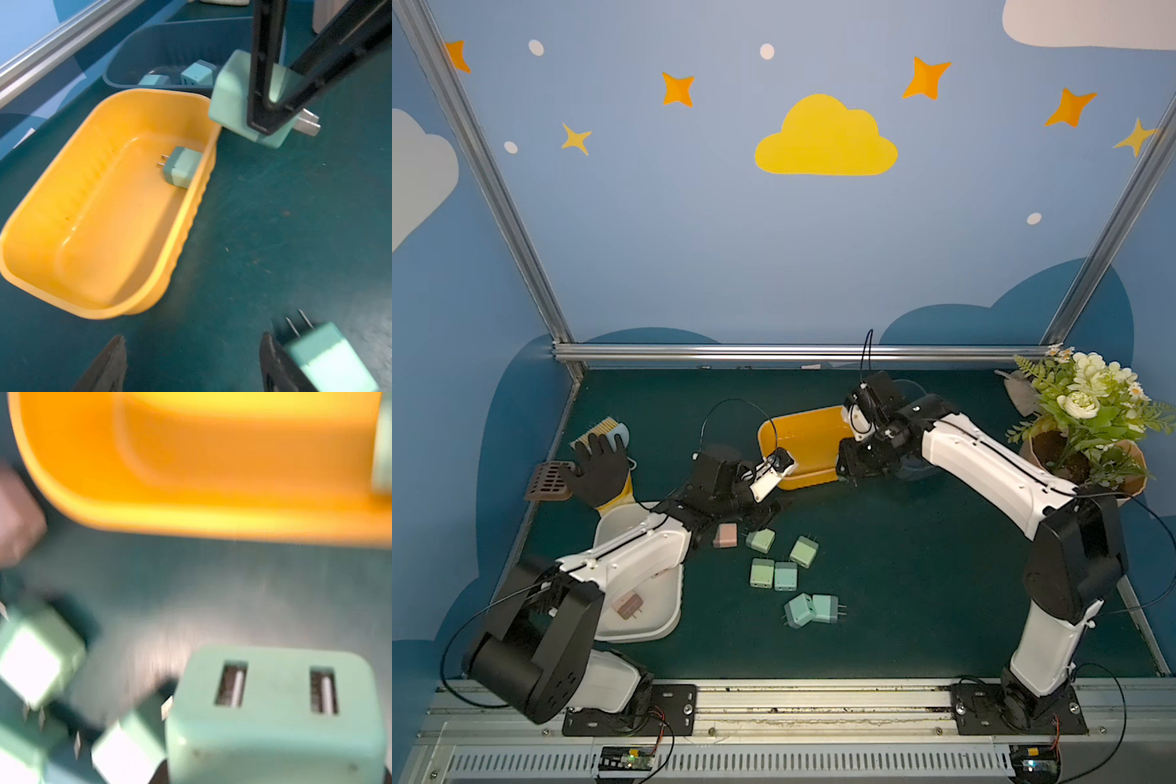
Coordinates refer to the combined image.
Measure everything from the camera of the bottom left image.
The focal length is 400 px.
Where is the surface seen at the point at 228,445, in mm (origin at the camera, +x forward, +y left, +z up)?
(217, -18, 73)

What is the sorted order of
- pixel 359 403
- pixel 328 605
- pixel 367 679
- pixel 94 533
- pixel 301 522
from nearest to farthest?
pixel 367 679 → pixel 301 522 → pixel 359 403 → pixel 328 605 → pixel 94 533

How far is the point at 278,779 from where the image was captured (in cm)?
7.5

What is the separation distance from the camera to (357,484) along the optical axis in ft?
0.632

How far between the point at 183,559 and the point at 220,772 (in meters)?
0.171

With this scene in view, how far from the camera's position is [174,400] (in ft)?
0.736

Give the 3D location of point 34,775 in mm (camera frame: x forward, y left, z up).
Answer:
(277, 97, -108)

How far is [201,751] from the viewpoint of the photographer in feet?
0.250

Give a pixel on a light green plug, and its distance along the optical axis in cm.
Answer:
[275, 763], 7.4 cm

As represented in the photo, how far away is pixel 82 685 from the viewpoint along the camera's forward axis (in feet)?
0.931

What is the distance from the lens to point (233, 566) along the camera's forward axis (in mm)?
230

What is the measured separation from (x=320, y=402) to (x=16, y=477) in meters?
0.191

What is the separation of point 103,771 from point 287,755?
20.7 centimetres

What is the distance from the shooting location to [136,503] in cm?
17.8

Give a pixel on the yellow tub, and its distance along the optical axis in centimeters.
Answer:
(242, 529), 15.9 centimeters

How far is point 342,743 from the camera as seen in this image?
71 mm

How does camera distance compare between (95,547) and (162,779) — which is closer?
(162,779)

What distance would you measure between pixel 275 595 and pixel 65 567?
0.453 feet

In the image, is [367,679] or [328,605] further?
[328,605]
